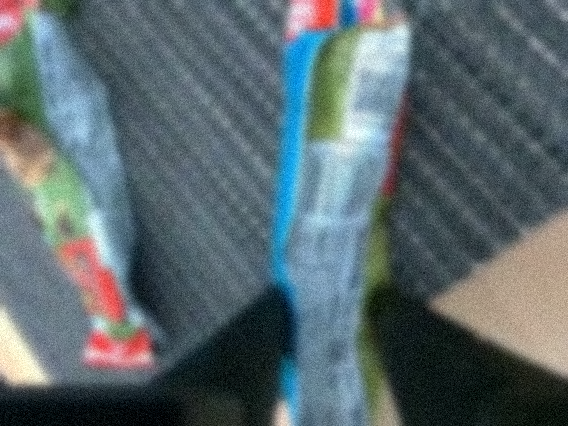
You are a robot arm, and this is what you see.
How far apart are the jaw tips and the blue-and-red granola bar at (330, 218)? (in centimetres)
approximately 2.7 cm

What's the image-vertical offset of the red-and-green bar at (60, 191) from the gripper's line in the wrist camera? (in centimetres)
up 1.9 cm

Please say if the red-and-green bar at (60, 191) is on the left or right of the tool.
left

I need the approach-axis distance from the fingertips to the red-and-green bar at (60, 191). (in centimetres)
approximately 3.9 cm

